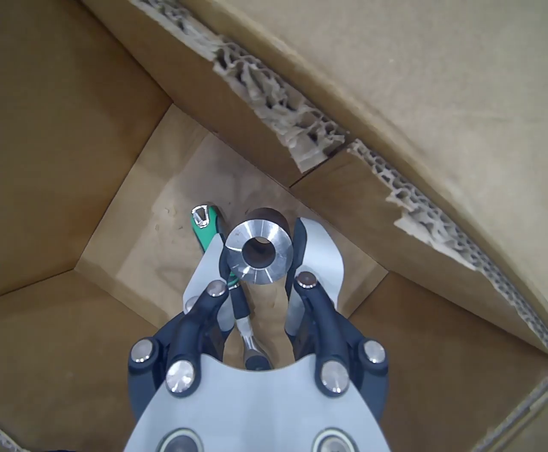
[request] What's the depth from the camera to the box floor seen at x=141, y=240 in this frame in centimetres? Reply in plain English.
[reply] Around 23 cm.
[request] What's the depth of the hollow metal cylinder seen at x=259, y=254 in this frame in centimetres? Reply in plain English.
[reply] Around 12 cm.
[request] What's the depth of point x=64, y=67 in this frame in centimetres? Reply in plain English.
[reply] Around 10 cm.
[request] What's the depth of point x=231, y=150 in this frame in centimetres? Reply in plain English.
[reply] Around 21 cm.
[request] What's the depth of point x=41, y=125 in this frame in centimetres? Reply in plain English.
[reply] Around 11 cm.
